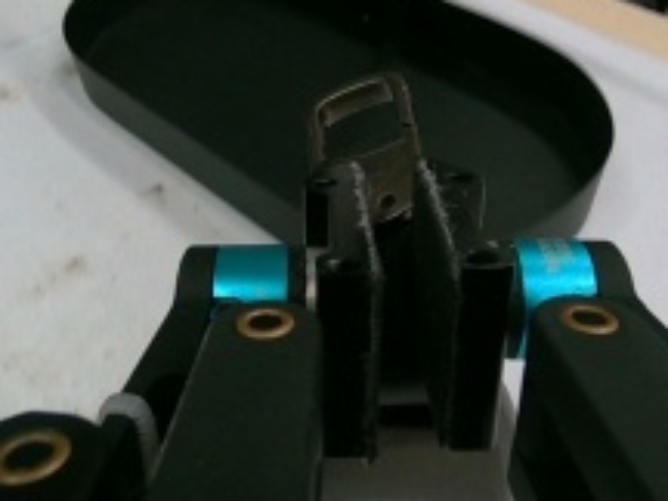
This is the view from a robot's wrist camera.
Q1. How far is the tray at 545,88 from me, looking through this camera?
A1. 31.4 cm

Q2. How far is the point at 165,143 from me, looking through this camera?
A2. 30.5 cm

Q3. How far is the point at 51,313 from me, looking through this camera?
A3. 25.6 cm

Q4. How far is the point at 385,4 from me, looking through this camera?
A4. 36.0 cm

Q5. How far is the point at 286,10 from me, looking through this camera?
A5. 39.8 cm

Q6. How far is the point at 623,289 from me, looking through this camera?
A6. 9.0 cm

